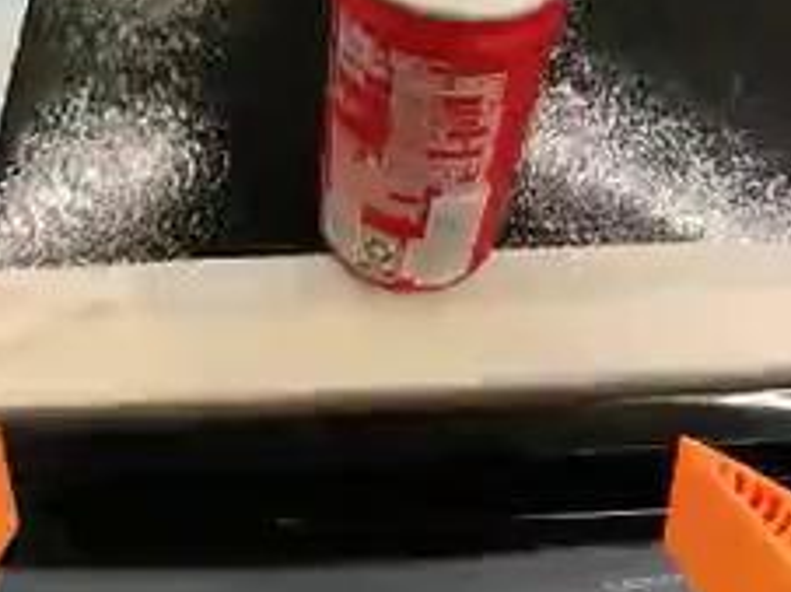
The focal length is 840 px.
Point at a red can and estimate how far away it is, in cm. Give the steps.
Position in the image: (439, 92)
Endpoints: (328, 61), (529, 122)
Apparent span = sqrt((529 - 328)^2 + (122 - 61)^2) = 210 px
Actual span ≈ 5.6 cm
Depth = focal length * actual span / apparent span = 840 * 5.6 / 210 = 22.4 cm
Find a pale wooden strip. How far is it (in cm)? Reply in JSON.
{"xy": [666, 320], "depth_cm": 26.8}
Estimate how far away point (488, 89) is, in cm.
20.9
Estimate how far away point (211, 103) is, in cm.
32.9
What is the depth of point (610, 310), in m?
0.27
